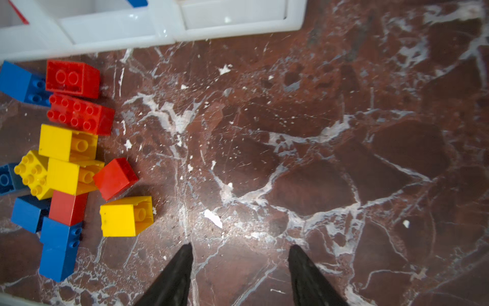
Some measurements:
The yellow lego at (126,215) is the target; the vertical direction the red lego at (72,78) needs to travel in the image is down.
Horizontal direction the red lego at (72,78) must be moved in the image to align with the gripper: right.
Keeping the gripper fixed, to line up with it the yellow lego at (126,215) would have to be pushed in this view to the right.
